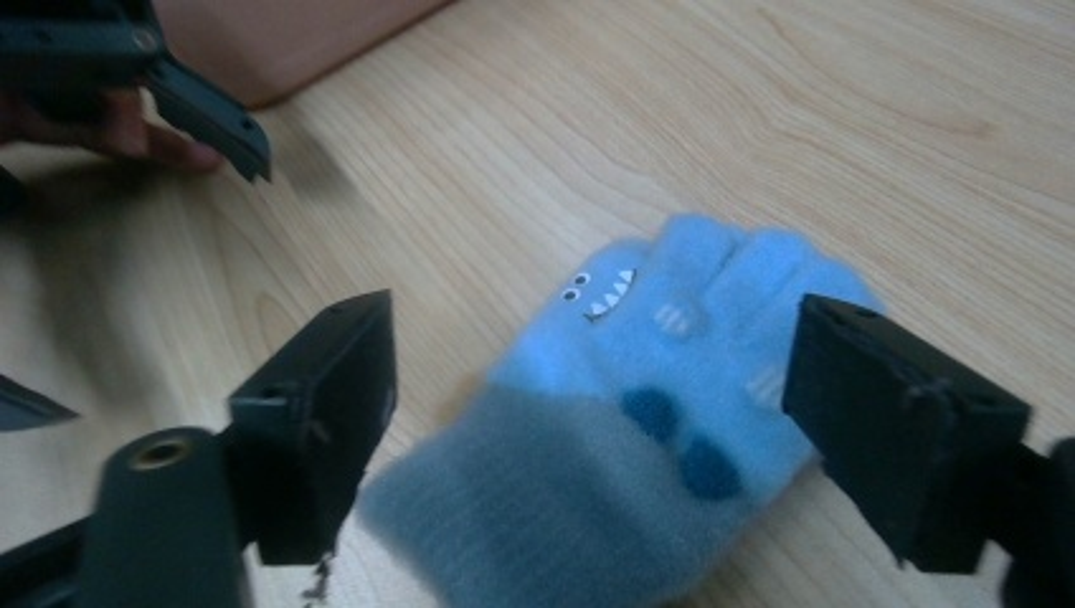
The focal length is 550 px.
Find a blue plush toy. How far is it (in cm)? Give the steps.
Position in the image: (576, 500)
Edges: (533, 324), (743, 526)
Apparent size = sqrt((743 - 533)^2 + (526 - 324)^2) = 291 px
Real size: about 7.0 cm
Depth = focal length * real size / apparent size = 550 * 7.0 / 291 = 13.2 cm
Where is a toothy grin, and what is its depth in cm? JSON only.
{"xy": [602, 307], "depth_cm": 15.1}
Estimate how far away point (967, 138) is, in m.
0.182
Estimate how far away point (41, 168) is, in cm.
24.3
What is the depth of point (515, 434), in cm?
13.1
